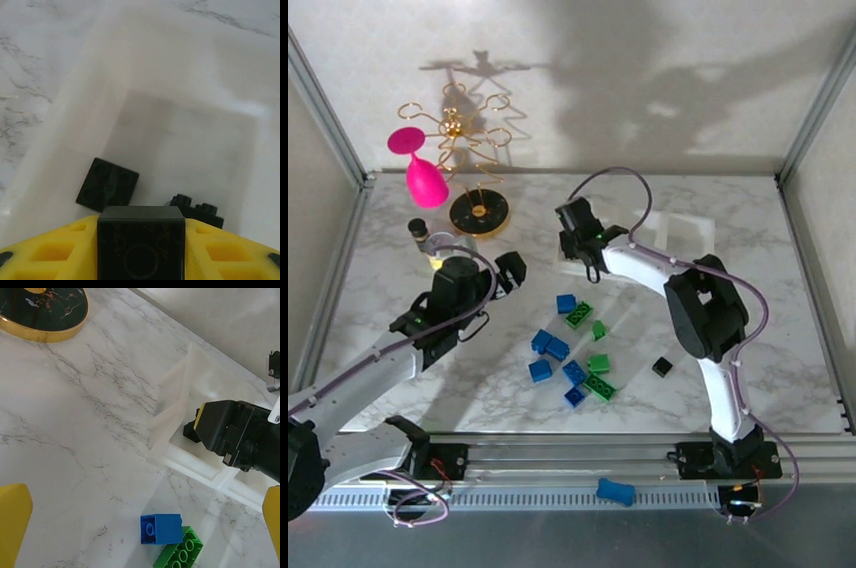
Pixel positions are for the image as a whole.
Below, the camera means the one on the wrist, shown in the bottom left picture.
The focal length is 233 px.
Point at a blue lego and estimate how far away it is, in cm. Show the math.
Pixel: (160, 528)
Endpoints: (140, 529), (182, 529)
Apparent size = 182 - 140 = 42 px
Physical size ≈ 4.9 cm
Depth = focal length * physical size / apparent size = 233 * 4.9 / 42 = 27.2 cm
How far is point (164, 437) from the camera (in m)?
0.286
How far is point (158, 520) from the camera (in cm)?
25.9
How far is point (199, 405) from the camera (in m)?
0.424
